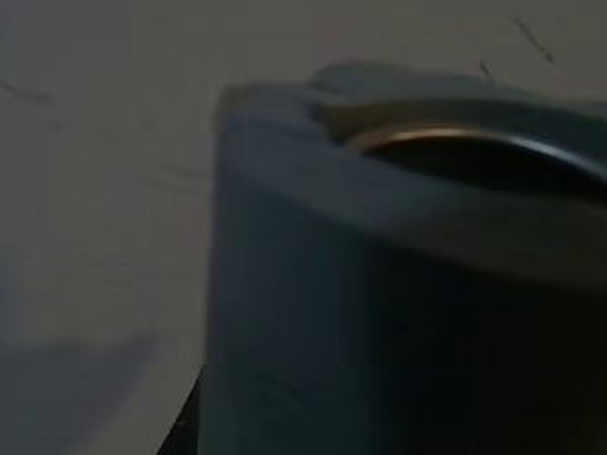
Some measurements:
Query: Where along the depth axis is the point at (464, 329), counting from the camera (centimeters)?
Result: 9.6 cm
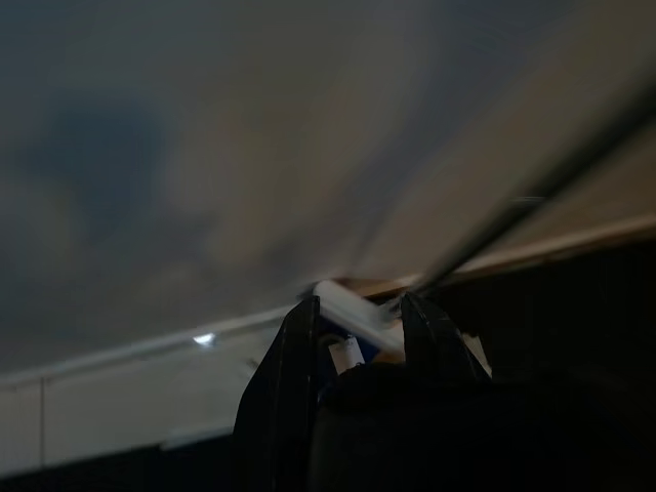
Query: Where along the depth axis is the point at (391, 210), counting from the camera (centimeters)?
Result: 37.3 cm
